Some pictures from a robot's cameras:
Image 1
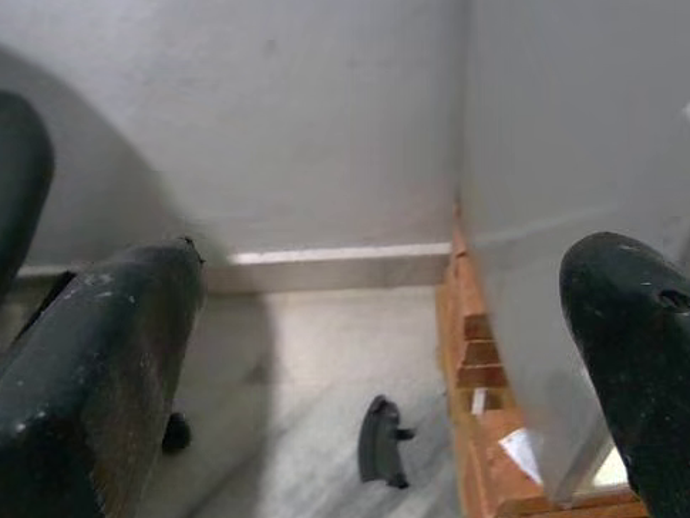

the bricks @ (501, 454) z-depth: 606 millimeters.
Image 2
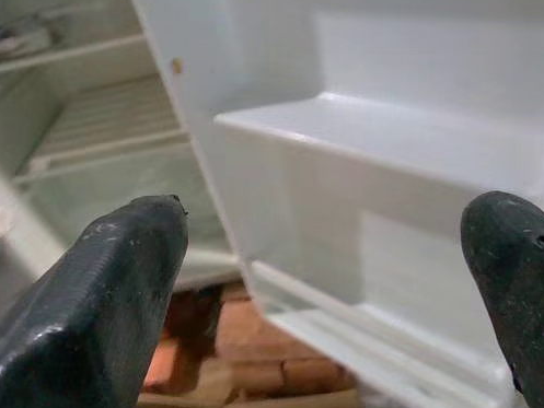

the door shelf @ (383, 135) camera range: 334 millimeters.
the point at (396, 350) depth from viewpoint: 505 millimeters.
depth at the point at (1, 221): 715 millimeters.
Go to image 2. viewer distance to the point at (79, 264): 68 millimeters.
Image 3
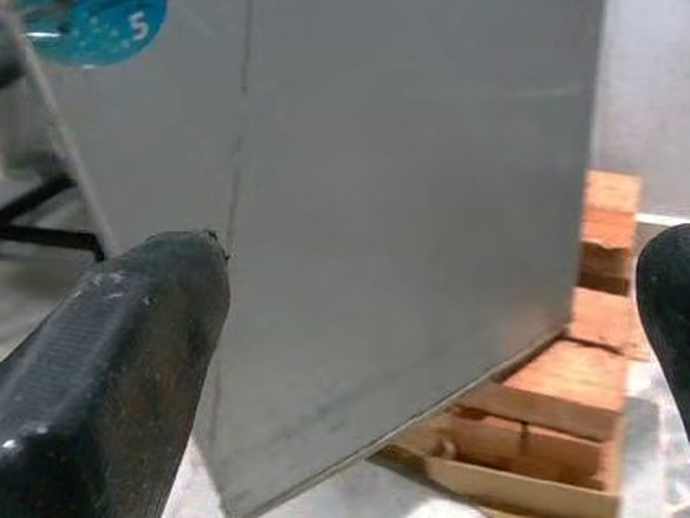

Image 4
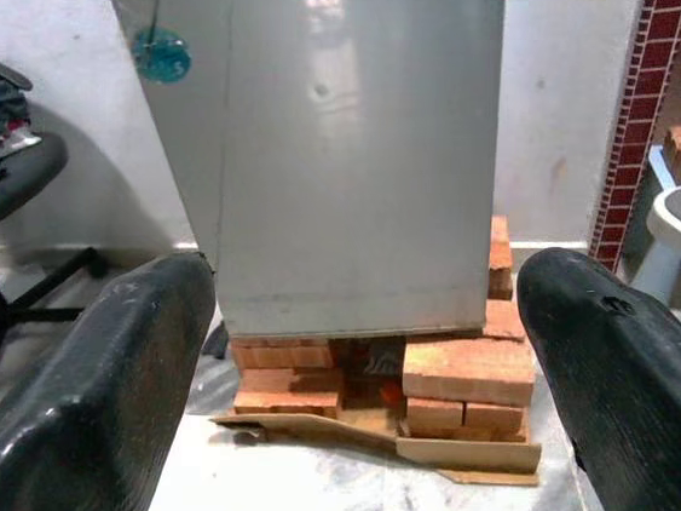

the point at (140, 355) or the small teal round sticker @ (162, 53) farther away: The small teal round sticker @ (162, 53).
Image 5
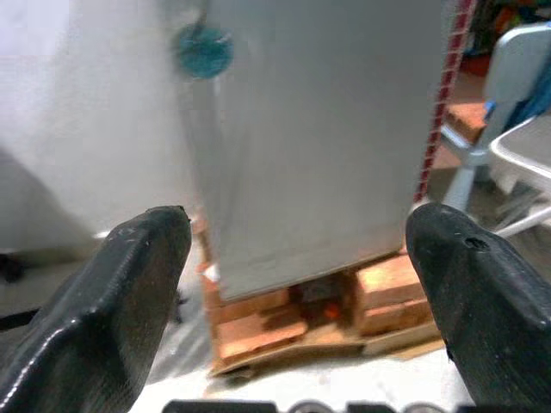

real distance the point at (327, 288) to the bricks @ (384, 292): 244 millimeters.
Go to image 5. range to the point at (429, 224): 92 millimeters.
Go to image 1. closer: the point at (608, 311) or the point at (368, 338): The point at (608, 311).
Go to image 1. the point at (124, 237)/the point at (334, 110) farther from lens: The point at (124, 237).
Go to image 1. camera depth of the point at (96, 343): 65 millimeters.
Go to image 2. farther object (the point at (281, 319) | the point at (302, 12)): The point at (281, 319).
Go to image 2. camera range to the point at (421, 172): 304 millimeters.
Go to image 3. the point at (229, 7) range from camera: 387 millimeters.
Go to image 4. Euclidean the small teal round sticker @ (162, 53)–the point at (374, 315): 510 millimeters.
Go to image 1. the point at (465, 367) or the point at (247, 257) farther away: The point at (247, 257).
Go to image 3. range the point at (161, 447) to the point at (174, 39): 340 millimeters.
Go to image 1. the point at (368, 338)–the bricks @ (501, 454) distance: 362 millimeters.
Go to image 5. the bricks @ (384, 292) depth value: 797 millimeters.
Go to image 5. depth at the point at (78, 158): 994 millimeters.
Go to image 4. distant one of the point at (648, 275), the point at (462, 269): The point at (648, 275).
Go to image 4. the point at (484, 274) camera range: 790 millimeters.
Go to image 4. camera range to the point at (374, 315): 846 millimeters.
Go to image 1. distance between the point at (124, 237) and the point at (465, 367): 565 millimeters.
